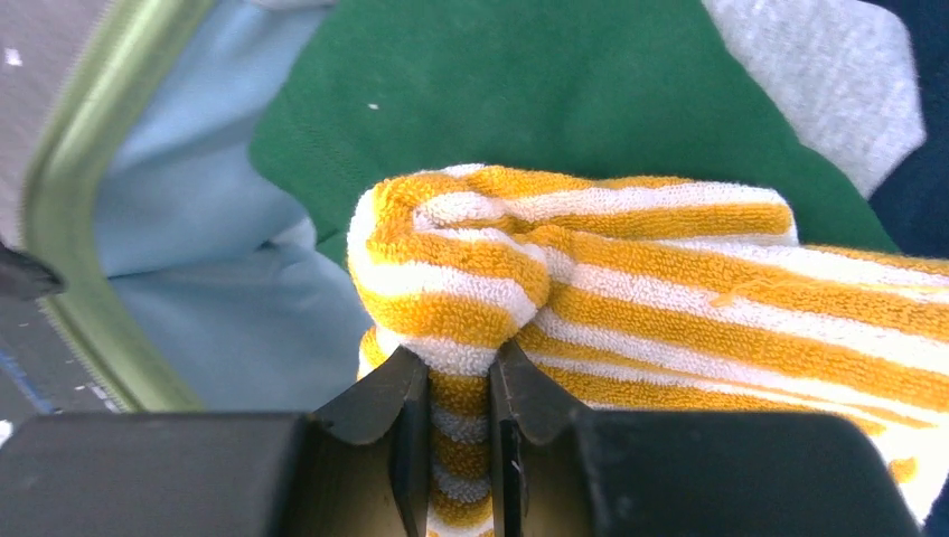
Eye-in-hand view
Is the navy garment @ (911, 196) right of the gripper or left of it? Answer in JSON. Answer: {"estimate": "right"}
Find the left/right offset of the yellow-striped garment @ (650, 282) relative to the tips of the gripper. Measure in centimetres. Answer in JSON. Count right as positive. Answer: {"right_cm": 5.3}
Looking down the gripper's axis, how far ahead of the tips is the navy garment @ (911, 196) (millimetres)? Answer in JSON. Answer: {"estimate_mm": 56}
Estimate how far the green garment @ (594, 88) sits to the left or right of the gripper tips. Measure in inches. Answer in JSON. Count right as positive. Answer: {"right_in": 1.8}
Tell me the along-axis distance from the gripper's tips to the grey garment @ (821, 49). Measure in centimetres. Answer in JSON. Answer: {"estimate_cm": 8.6}
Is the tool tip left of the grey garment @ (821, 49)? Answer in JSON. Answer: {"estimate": true}
